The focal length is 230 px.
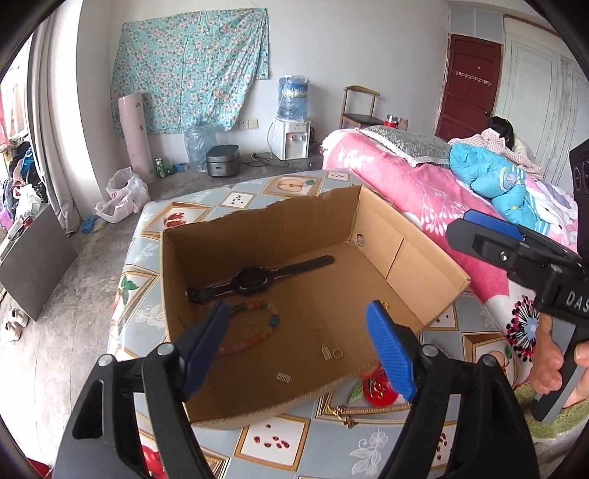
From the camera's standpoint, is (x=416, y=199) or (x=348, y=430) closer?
(x=348, y=430)

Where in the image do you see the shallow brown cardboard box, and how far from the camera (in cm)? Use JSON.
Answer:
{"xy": [280, 236], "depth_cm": 32.1}

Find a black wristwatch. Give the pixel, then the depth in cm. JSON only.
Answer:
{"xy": [254, 282], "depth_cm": 30.6}

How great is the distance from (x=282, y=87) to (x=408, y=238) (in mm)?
1752

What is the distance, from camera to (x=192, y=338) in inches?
3.07

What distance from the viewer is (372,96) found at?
1.820 meters

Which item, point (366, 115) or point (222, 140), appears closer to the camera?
point (222, 140)

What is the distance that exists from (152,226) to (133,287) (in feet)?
0.555

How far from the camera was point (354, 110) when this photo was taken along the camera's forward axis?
1.903 meters

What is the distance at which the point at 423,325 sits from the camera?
27.3 centimetres

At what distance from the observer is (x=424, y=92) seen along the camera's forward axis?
1.887m

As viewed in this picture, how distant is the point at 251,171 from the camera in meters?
1.659

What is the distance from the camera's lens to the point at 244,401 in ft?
0.653

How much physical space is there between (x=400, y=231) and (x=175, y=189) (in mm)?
1589

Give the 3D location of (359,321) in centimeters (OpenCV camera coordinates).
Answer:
(8.6, 9.7, 28.1)

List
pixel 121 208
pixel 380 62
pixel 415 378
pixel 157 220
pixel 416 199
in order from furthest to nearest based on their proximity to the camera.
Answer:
pixel 380 62
pixel 121 208
pixel 416 199
pixel 157 220
pixel 415 378

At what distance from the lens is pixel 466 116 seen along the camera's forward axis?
1784mm

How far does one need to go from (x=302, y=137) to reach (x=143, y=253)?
5.710 ft

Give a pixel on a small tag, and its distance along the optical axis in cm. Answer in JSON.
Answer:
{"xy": [326, 354], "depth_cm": 24.6}

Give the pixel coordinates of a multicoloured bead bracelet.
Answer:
[254,328]

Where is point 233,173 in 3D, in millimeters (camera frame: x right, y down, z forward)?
(-455, -554, 1575)
